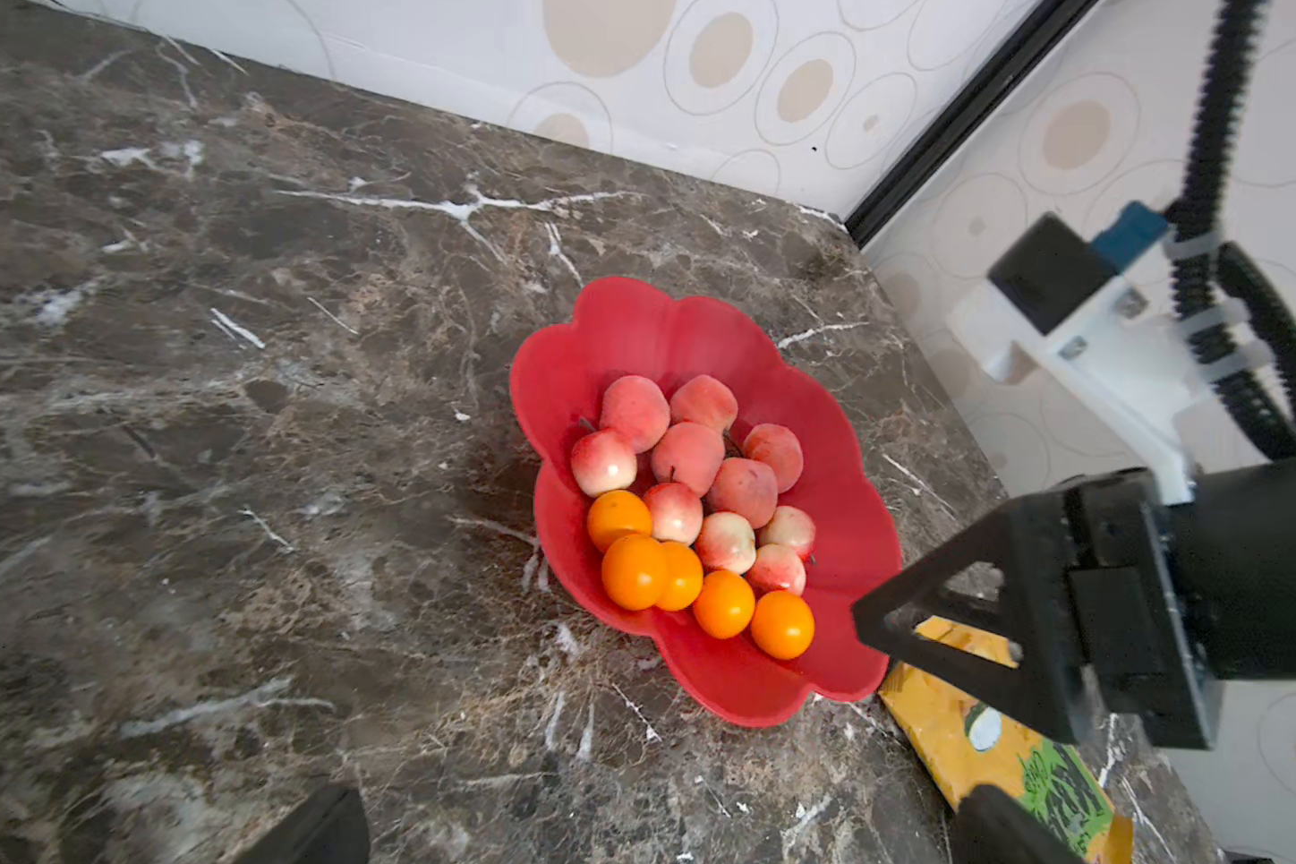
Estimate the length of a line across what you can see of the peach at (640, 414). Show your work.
Actual span: about 3.9 cm
Opposite edges: (607, 389), (663, 432)
Span in pixels = sqrt((663 - 607)^2 + (432 - 389)^2) = 71 px
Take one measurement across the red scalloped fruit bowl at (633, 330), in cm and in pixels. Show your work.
Actual span: about 24.5 cm
Opposite edges: (531, 335), (885, 669)
Span in pixels = sqrt((885 - 531)^2 + (669 - 335)^2) = 487 px
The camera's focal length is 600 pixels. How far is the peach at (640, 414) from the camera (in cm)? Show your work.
Depth = focal length * actual span / span in pixels = 600 * 3.9 / 71 = 33.0 cm
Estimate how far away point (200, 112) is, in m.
0.32
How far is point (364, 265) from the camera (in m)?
0.33
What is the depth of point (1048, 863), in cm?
7.5
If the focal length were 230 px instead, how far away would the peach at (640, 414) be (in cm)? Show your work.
Depth = focal length * actual span / span in pixels = 230 * 3.9 / 71 = 12.6 cm
